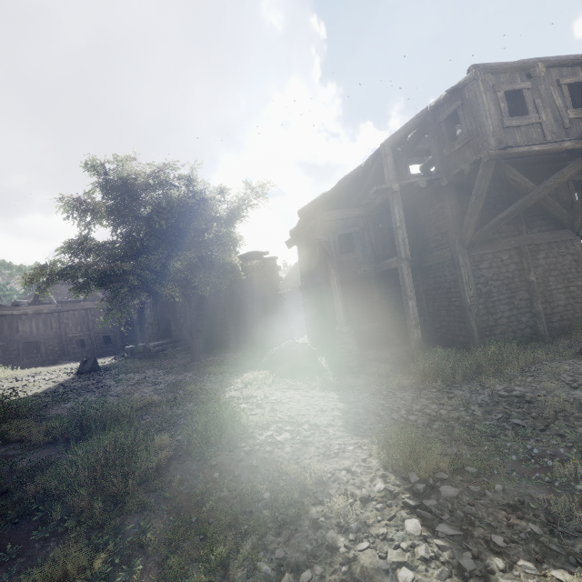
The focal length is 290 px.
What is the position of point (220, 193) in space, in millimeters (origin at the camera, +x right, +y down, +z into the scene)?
(-4465, -6194, 18438)

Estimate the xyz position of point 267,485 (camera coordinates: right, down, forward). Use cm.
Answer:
(-36, 305, 457)

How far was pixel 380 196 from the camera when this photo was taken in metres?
11.9

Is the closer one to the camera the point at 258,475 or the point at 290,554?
the point at 290,554

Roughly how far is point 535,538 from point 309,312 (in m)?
13.9

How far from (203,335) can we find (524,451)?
65.6ft

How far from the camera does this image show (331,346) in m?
13.0

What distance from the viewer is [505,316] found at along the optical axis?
11023mm

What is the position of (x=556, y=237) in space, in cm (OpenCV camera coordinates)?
(1043, -209, 1145)

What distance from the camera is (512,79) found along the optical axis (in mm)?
9555

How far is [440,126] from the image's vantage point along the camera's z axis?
11250 mm

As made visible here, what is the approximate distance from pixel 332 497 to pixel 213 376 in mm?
8633

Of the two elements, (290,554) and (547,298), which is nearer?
(290,554)

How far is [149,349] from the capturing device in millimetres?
20797

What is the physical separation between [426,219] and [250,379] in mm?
9997

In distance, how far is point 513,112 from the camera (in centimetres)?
1186

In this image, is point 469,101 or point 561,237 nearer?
point 469,101

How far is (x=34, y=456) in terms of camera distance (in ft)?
20.2

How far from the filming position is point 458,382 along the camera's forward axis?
8008 mm

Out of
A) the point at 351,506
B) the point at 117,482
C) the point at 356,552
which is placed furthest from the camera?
the point at 117,482

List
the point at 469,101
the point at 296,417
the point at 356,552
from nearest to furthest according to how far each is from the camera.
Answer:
the point at 356,552, the point at 296,417, the point at 469,101

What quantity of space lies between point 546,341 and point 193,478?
40.2 feet

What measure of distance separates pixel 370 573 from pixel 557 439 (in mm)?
4035
